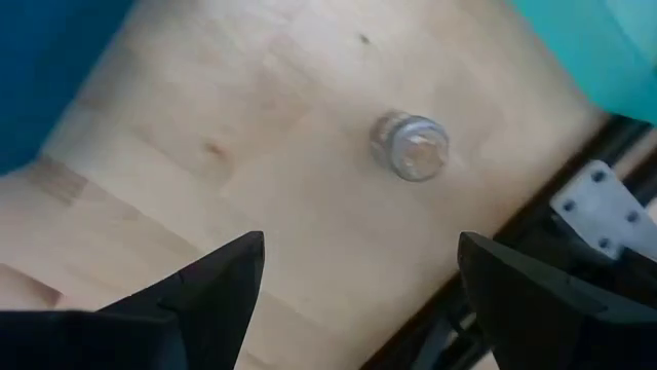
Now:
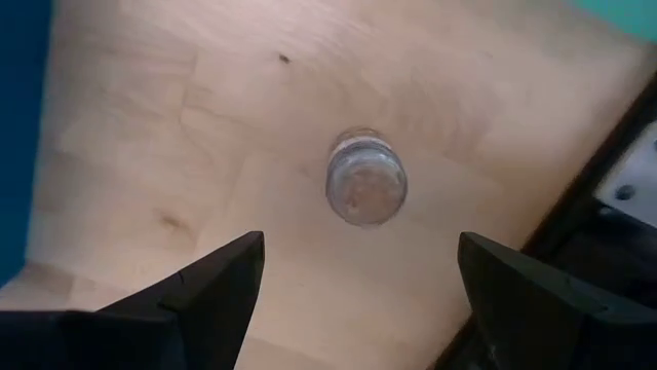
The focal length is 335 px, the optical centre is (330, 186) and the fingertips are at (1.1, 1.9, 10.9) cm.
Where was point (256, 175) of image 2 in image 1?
[309, 127]
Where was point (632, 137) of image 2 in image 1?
[579, 168]
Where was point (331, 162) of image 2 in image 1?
[391, 127]
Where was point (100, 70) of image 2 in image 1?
out of view
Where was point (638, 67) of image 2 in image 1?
[586, 123]
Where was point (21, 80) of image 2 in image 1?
out of view
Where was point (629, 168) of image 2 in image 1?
[575, 188]
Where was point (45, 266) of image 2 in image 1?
[56, 164]
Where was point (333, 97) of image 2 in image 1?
[391, 81]
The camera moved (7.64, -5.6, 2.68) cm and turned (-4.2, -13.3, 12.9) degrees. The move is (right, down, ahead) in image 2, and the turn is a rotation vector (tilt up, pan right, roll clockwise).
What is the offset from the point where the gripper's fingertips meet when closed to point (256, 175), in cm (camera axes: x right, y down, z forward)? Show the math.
Match in image 1: (309, 127)
Lens distortion: small
With the camera's turn undone = (309, 127) rotated by (4.2, 13.3, -12.9) degrees = (371, 98)
Disparity in x = 371 - 256 = 115 px
Pixels from centre = 371 - 330 = 41 px
Depth = (focal length · move right - pixels from centre · move ahead) / disparity = (335 · 7.64 - 41 · 2.68) / 115 = (2559.4 - 109.88) / 115 = 2449.52 / 115 = 21.3 cm
Right of the camera = (x - centre x) · depth / focal length = (256 - 330) · 21.3 / 335 = -4.7 cm
Down from the camera = (y - centre y) · depth / focal length = (175 - 186) · 21.3 / 335 = -0.7 cm
Offset = (right, down, depth) - fingertips = (-4.7, -0.7, 21.3) - (1.1, 1.9, 10.9) = (-5.8, -2.6, 10.4) cm
If I closed now, would that point be between the fingertips? no
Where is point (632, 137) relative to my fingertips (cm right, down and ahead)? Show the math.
Match in image 1: (579, 168)
Lens distortion: small
With the camera's turn undone = (579, 168) rotated by (4.2, 13.3, -12.9) degrees = (715, 56)
Disparity in x = 715 - 632 = 83 px
Pixels from centre = 715 - 330 = 385 px
Depth = (focal length · move right - pixels from centre · move ahead) / disparity = (335 · 7.64 - 385 · 2.68) / 83 = (2559.4 - 1031.8) / 83 = 1527.6 / 83 = 18.4 cm
Right of the camera ≈ 16.8 cm
Down from the camera ≈ -2.7 cm
Offset = (right, down, depth) - fingertips = (16.8, -2.7, 18.4) - (1.1, 1.9, 10.9) = (15.7, -4.6, 7.5) cm
If I closed now, would that point be between the fingertips? no
